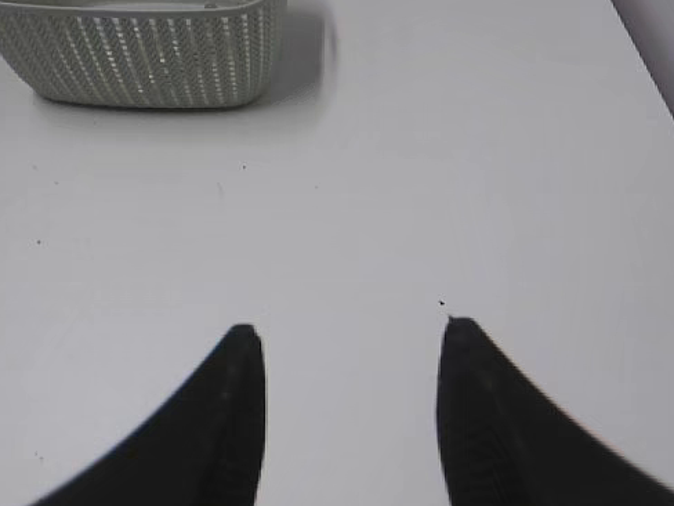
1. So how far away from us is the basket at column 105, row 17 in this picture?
15.9 inches
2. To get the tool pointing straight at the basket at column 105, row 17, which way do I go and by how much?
5.6 inches left, 0.9 inches up
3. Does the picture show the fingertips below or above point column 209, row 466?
above
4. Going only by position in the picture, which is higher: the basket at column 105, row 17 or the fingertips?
the basket at column 105, row 17
